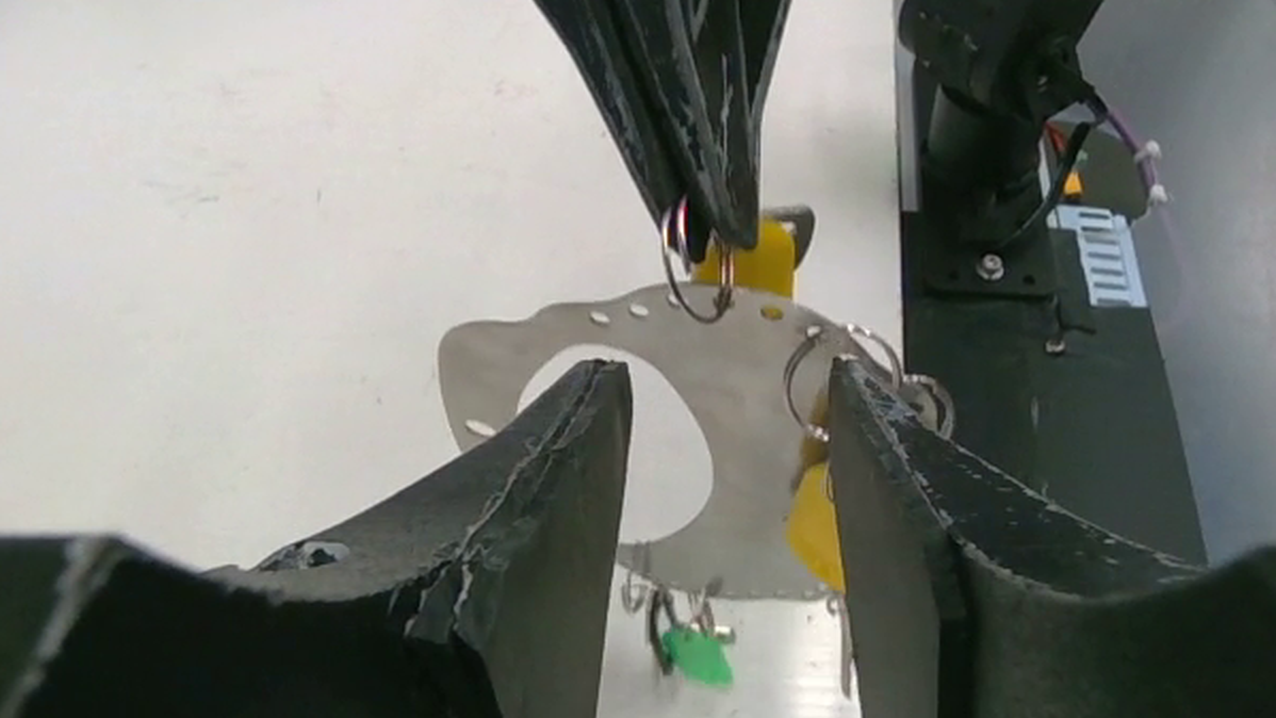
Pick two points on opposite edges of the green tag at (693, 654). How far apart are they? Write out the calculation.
Real size ~ 3.1 cm
Edges: (660, 641), (731, 669)
Apparent size = sqrt((731 - 660)**2 + (669 - 641)**2) = 76 px
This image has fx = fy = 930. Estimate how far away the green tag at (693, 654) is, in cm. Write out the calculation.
Distance from the camera = focal length * real size / apparent size = 930 * 3.1 / 76 = 37.9 cm
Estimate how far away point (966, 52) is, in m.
0.449
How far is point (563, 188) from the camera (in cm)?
54.8
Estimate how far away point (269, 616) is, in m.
0.043
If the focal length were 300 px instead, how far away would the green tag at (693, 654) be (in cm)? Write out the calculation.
Distance from the camera = focal length * real size / apparent size = 300 * 3.1 / 76 = 12.2 cm
